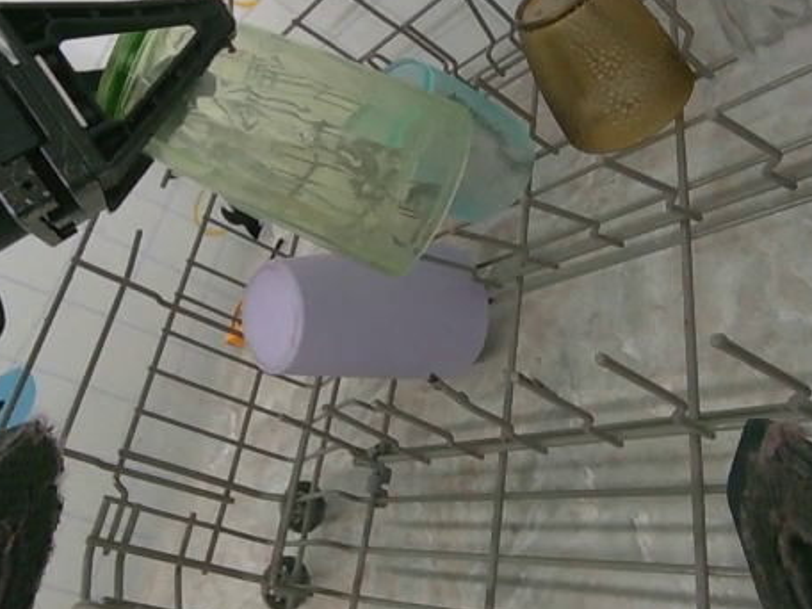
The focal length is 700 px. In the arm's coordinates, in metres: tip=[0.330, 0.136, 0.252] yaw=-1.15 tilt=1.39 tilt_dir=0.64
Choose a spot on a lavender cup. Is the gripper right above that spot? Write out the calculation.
Lavender cup: at (367, 316)
Spot straight below the gripper: below the picture
Error right in the picture ≈ -0.165 m
Error up in the picture ≈ 0.189 m
Picture right, in the arm's axes = (cos(yaw), sin(yaw)) = (cos(-1.15), sin(-1.15)) = (0.408, -0.913)
Picture up, in the arm's axes = (-sin(yaw), cos(yaw)) = (0.913, 0.408)
Move = error right × picture right + error up × picture up = -0.165 × (0.408, -0.913) + 0.189 × (0.913, 0.408) = (0.105, 0.228) m
Goal = tip + move = (0.330, 0.136) + (0.105, 0.228) = (0.435, 0.364) m
Length of the move = √(0.105² + 0.228²) = 0.251 m
Lined up (within 0.02 m)? 0.251 ≥ 0.02, so no
